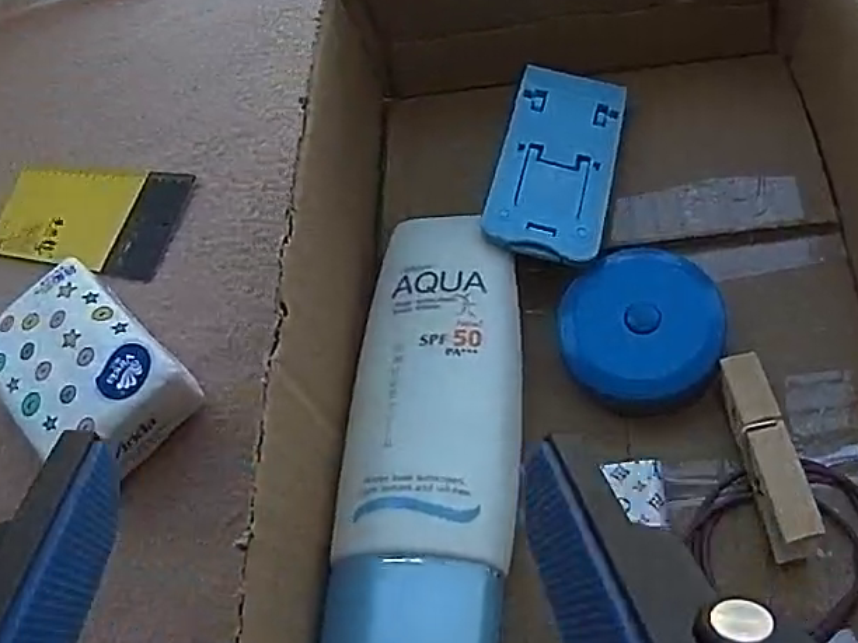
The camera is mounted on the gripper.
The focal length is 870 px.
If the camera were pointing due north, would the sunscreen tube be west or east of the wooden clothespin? west
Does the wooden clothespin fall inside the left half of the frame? no
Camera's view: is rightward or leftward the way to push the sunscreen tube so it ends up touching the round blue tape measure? rightward
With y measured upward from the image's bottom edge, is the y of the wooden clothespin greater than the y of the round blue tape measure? no
